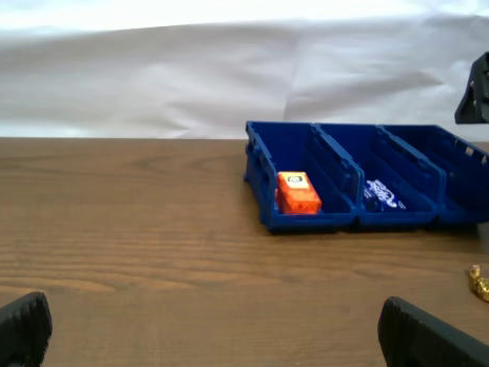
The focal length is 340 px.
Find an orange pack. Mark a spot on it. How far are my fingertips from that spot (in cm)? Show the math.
Where the fingertips would meet: at (208, 317), depth ≈ 9.6 cm
Orange pack: at (297, 199), depth ≈ 38.9 cm
Ahead = object depth − fingertip depth = 38.9 − 9.6 = 29.3 cm
Right of the fingertips ≈ 10.2 cm
Down from the fingertips ≈ -2.5 cm
Total distance = √(ahead² + right² + down²) = √(29.3² + 10.2² + (-2.5)²) = 31.1 cm
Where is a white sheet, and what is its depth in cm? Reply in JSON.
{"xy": [164, 69], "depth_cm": 55.5}
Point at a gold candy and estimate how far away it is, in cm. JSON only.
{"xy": [487, 290], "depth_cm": 32.8}
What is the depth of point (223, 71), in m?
0.56
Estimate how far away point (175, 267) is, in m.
0.35
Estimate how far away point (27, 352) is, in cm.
9.0
